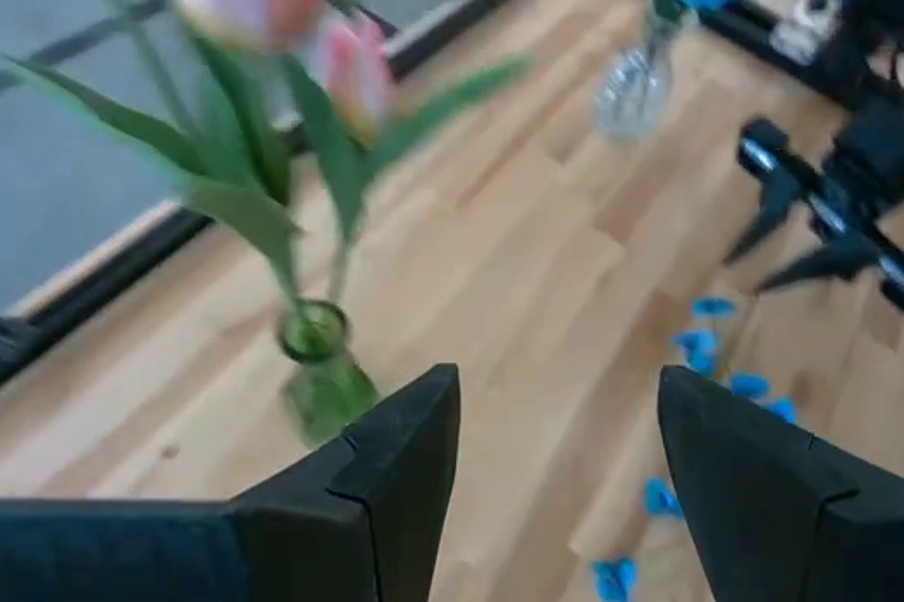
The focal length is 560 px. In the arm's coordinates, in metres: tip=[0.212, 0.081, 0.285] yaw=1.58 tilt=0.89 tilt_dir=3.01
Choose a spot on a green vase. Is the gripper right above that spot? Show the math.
Green vase: pixel (329, 393)
Where the gripper would land: (459, 555)
Error right in the picture: about -0.086 m
Error up in the picture: about 0.082 m
Picture right, in the arm's axes = (cos(yaw), sin(yaw)) = (cos(1.58), sin(1.58)) = (-0.009, 1.000)
Picture up, in the arm's axes = (-sin(yaw), cos(yaw)) = (-1.000, -0.009)
Move = error right * picture right + error up * picture up = -0.086 * (-0.009, 1.000) + 0.082 * (-1.000, -0.009) = (-0.081, -0.087) m
Target = tip + move = (0.212, 0.081) + (-0.081, -0.087) = (0.131, -0.006) m
Length of the move = sqrt((-0.081)^2 + (-0.087)^2) = 0.119 m
Lined up (within 0.02 m)? 0.119 >= 0.02, so no
